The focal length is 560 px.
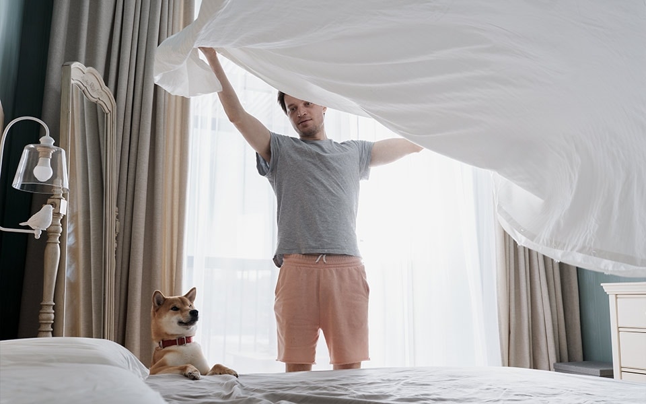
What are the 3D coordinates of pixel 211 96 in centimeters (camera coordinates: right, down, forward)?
(-63, -59, 317)

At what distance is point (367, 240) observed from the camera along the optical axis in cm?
343

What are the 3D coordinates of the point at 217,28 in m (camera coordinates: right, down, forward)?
(-0.24, -0.40, 1.29)

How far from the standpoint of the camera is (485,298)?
3.64 metres

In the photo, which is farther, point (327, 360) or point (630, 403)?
point (327, 360)

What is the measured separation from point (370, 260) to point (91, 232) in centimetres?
162

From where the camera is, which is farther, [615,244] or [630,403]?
[615,244]

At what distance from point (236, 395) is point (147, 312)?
1.89m

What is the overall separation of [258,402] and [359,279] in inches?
37.6

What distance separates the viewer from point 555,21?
46.4 inches

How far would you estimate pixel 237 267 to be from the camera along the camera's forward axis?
3109 mm

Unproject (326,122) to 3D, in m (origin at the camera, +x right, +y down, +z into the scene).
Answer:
(0.02, -0.48, 3.44)

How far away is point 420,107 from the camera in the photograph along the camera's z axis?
4.76 ft

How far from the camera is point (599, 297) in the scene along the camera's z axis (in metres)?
3.60

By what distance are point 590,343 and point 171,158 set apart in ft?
9.42

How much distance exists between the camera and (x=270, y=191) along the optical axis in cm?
323

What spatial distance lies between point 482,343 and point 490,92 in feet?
8.37

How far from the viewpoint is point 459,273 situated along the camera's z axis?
3.60 m

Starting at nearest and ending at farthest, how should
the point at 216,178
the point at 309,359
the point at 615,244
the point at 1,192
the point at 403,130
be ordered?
the point at 615,244 < the point at 403,130 < the point at 309,359 < the point at 1,192 < the point at 216,178

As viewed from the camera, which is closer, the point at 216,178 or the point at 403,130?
the point at 403,130

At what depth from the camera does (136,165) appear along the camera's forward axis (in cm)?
287

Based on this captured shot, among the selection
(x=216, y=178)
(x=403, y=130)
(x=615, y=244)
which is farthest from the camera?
(x=216, y=178)

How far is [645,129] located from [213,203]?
7.57ft
